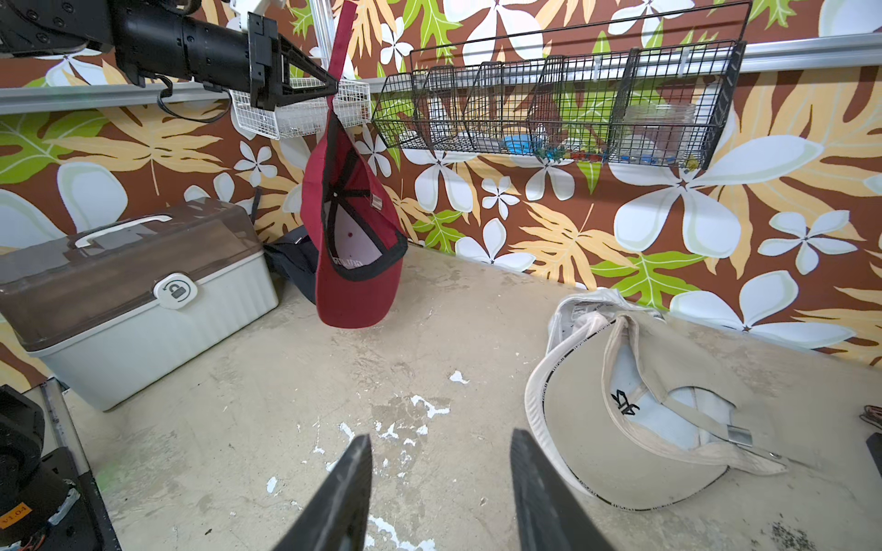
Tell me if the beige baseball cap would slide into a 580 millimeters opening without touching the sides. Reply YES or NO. YES.
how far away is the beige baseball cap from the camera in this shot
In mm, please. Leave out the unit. 384
